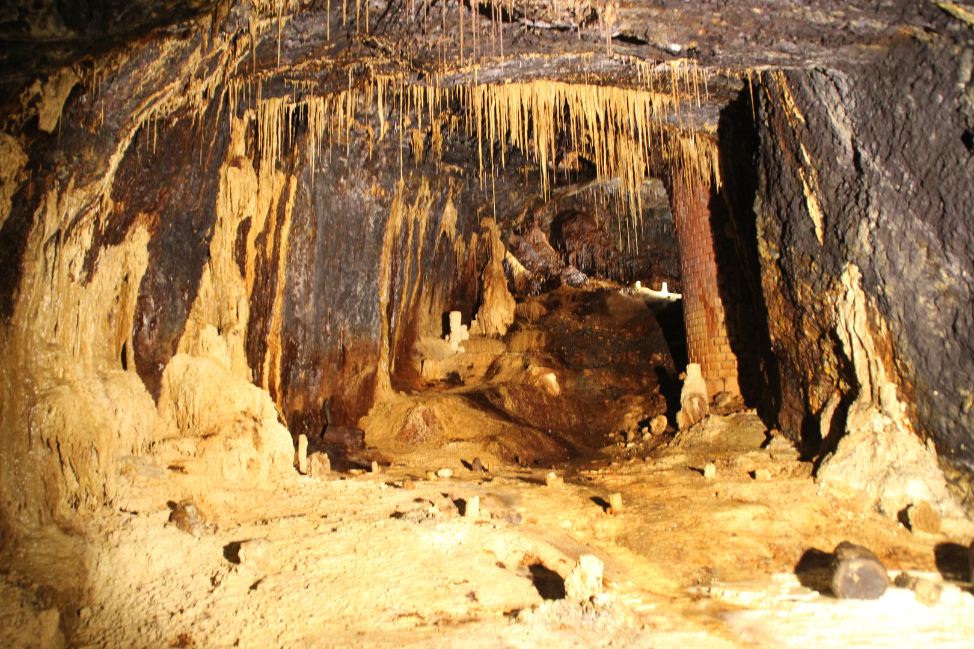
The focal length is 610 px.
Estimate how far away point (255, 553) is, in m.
4.17
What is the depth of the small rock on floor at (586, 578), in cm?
388.5
